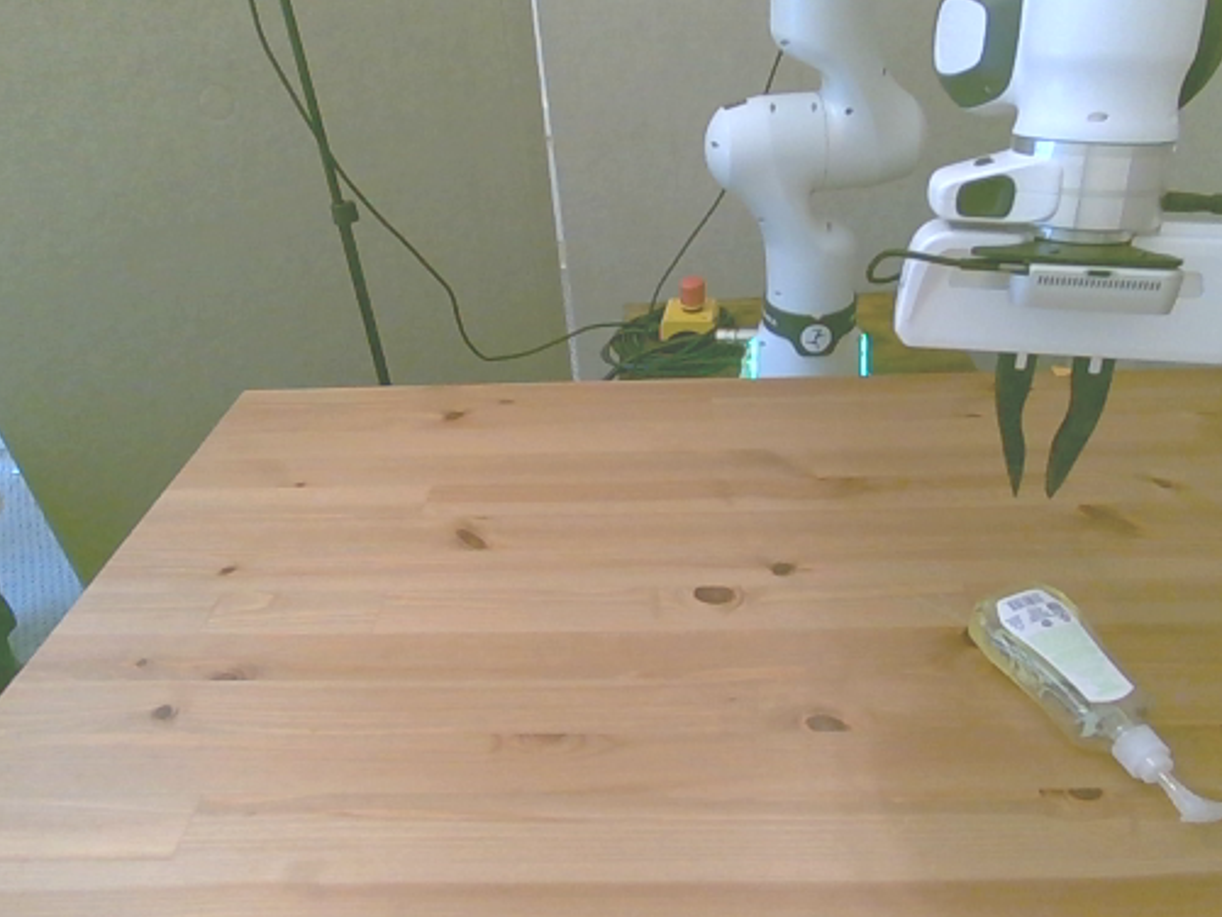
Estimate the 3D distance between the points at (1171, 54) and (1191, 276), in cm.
12.6
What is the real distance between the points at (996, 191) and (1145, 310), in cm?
11.6
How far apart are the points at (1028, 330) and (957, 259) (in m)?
0.060
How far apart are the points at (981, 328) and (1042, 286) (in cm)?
4.1
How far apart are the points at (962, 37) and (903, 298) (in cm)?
15.6
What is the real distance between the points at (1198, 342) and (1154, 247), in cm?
6.4
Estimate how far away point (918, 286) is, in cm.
57.5
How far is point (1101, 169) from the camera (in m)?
0.511
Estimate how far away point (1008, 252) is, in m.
0.560
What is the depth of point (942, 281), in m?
0.574
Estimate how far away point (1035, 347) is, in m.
0.582
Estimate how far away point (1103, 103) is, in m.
0.503
